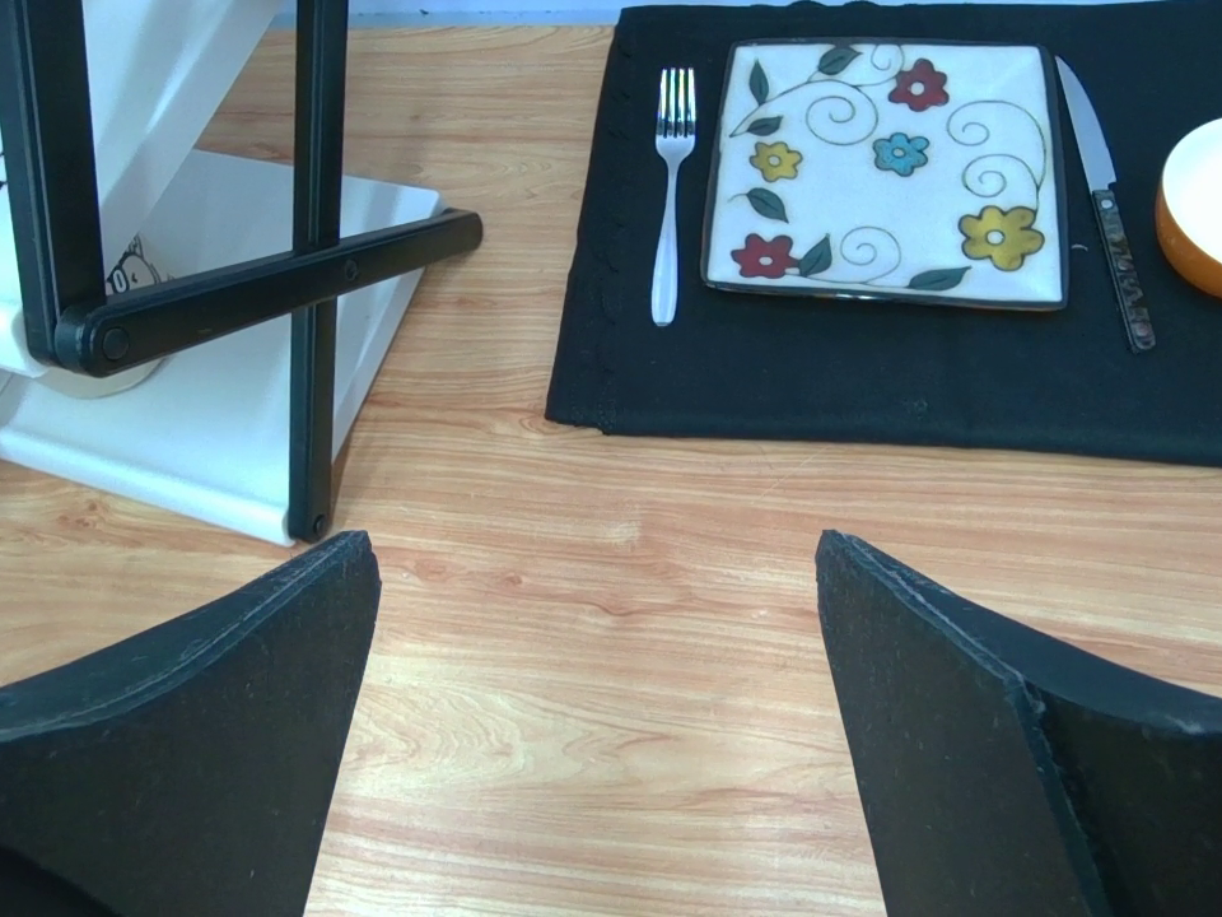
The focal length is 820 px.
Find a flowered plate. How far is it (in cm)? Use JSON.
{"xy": [887, 189], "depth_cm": 52.0}
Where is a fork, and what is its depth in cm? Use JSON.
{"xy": [677, 97], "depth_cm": 57.1}
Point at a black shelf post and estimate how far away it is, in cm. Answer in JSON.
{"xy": [94, 333], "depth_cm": 27.6}
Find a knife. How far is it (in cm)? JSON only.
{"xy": [1085, 122], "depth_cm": 52.9}
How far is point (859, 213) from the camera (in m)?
0.515
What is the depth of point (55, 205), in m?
0.265
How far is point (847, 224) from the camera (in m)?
0.512
